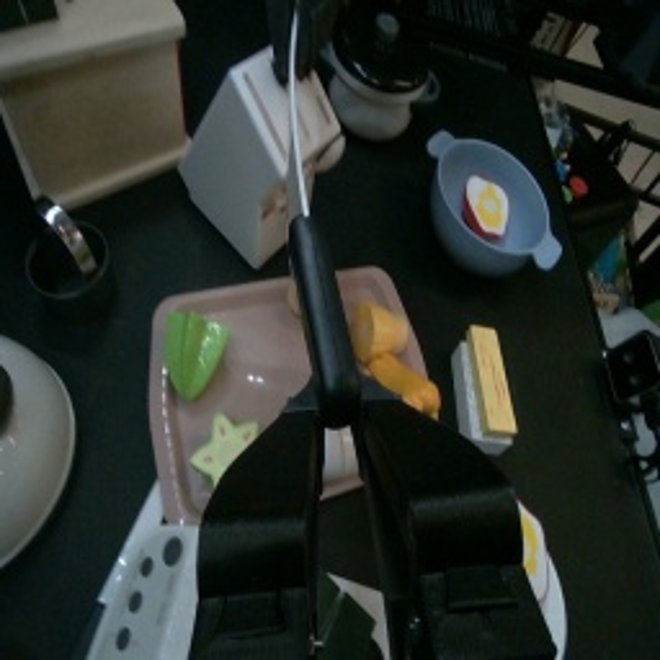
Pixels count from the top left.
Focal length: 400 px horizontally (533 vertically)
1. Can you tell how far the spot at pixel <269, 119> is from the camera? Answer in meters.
About 0.266 m
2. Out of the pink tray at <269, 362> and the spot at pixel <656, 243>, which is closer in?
The pink tray at <269, 362>
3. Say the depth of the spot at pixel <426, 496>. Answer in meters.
About 0.075 m
